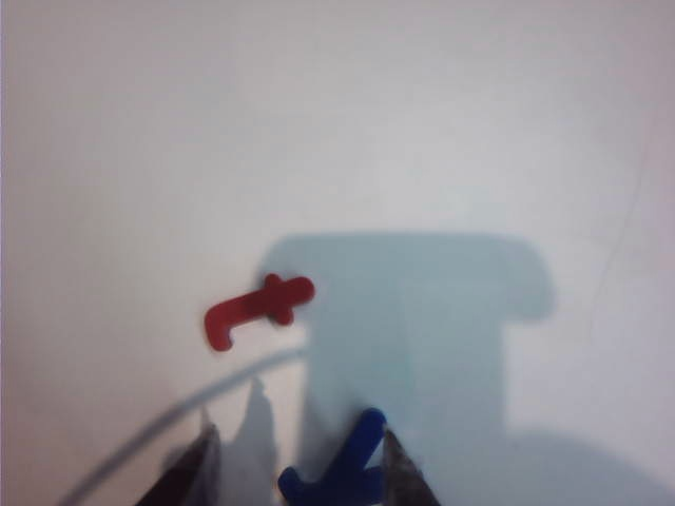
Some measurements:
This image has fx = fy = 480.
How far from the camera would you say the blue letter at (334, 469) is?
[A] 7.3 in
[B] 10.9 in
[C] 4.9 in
C
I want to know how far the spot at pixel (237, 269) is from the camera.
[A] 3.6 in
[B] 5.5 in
B
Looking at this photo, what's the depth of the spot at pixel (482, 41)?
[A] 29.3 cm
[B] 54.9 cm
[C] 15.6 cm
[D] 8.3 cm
C
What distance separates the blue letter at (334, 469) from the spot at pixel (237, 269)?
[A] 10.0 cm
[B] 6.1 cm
B
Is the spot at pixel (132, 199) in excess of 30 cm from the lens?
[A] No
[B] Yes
A
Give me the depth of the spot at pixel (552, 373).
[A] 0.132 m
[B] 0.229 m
A
